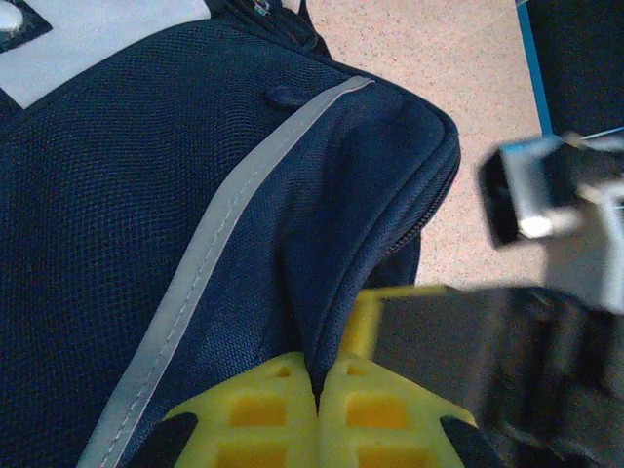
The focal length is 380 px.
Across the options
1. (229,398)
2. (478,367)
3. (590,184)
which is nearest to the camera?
(229,398)

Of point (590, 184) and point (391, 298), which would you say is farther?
point (590, 184)

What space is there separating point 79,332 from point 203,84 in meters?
0.102

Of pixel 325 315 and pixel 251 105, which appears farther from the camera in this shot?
pixel 251 105

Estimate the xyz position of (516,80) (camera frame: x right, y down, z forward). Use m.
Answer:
(0.291, -0.218, 0.535)

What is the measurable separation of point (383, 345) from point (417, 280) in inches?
10.98

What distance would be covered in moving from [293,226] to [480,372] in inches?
2.64

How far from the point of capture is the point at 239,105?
0.145 m

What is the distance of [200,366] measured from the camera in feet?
0.358

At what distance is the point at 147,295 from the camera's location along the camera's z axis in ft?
0.359

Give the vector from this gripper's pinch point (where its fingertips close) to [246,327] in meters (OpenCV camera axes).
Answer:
(-0.021, -0.006, 0.020)

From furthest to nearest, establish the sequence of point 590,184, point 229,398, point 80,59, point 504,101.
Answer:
point 504,101 > point 80,59 > point 590,184 > point 229,398

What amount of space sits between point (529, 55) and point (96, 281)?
0.688m

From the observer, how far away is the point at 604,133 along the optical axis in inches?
21.69

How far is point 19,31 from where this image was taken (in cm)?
15.3

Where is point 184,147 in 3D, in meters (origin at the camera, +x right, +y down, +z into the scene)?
(-0.046, -0.031, 0.137)

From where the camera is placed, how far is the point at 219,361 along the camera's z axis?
11.0 cm

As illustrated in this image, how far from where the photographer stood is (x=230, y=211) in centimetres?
11.3

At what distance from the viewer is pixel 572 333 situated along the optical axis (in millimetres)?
106

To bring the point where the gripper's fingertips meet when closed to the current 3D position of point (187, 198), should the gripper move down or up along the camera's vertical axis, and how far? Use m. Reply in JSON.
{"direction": "up", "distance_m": 0.046}

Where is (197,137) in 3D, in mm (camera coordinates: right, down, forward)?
(-42, -35, 138)

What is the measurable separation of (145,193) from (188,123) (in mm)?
34

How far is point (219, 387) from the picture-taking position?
0.072m

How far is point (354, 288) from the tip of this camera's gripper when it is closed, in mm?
26

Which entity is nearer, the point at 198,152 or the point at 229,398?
the point at 229,398

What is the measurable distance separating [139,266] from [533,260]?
0.528 meters

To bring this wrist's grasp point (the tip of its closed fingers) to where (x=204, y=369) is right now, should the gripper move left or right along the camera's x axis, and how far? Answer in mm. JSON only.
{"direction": "left", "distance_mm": 32}
